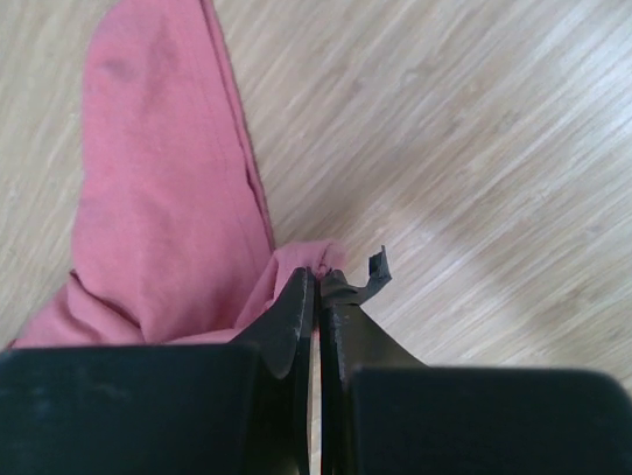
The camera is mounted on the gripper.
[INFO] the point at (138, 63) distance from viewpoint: 28.3 centimetres
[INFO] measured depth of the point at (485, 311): 25.4 centimetres
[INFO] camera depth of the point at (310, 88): 25.2 centimetres
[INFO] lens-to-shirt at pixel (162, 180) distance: 30.3 centimetres
